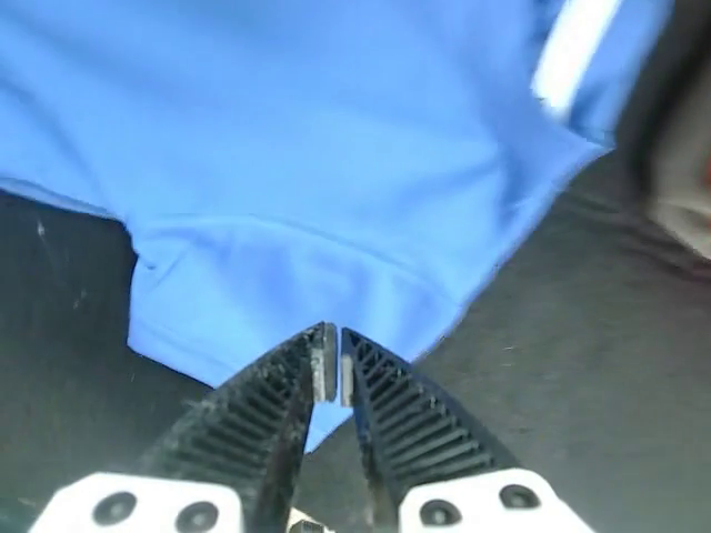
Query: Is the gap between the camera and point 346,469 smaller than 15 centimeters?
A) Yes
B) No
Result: B
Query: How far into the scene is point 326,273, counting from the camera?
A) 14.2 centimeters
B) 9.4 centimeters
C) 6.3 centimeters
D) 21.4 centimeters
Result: D
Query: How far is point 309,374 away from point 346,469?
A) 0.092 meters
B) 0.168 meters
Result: B
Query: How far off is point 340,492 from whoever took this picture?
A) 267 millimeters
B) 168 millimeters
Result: A
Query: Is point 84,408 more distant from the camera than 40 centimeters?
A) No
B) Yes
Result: A
